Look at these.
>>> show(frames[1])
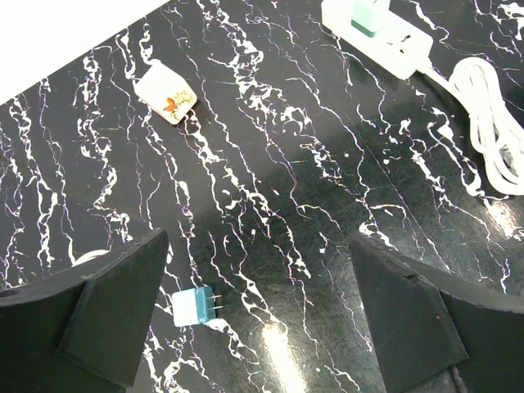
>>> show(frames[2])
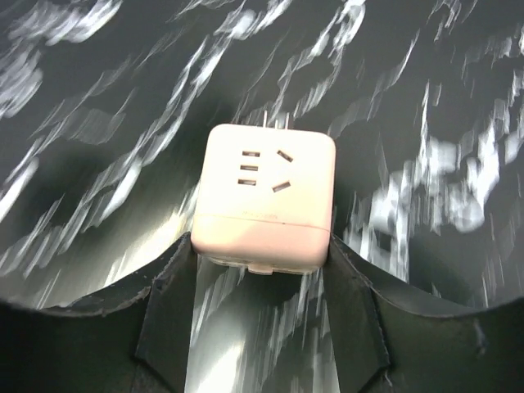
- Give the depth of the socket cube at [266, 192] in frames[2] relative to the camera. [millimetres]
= 128
